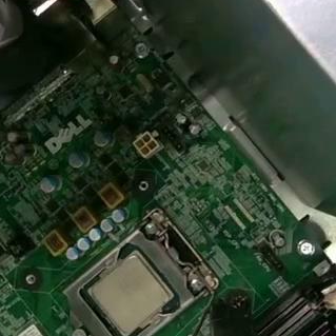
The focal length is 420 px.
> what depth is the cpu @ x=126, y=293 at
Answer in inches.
8.4 in.
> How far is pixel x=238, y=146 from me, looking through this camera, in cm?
21.7 cm.
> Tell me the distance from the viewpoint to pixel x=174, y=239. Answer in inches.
8.4 in.
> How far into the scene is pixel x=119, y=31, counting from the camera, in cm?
21.6 cm.
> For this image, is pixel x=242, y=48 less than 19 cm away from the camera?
Yep.
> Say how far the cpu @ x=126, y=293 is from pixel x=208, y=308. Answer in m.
0.041 m.
